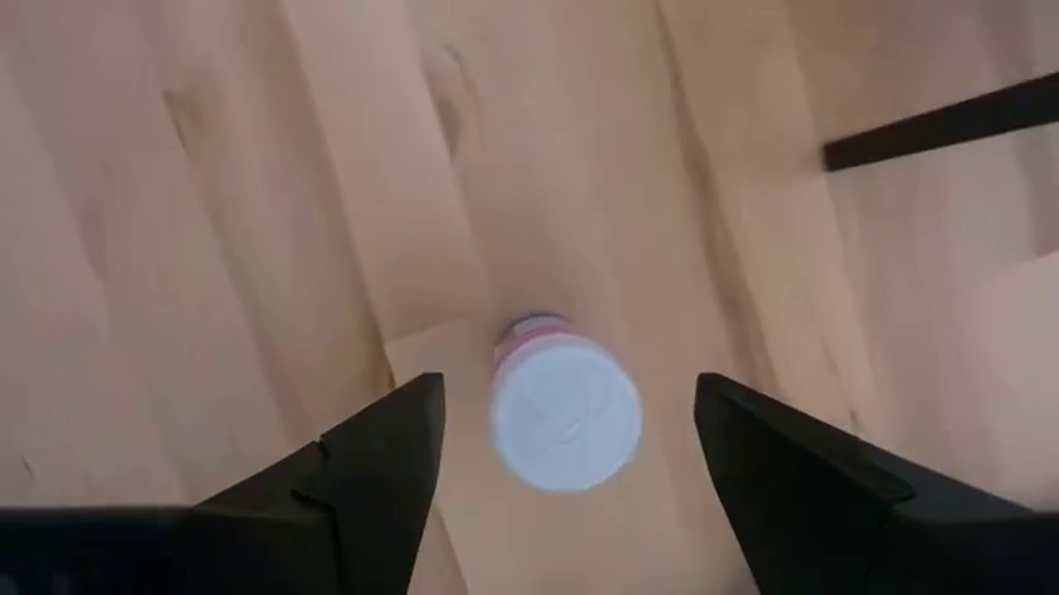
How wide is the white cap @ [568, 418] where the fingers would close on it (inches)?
around 1.5 in
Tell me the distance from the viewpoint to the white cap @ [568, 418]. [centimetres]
around 13.5 cm
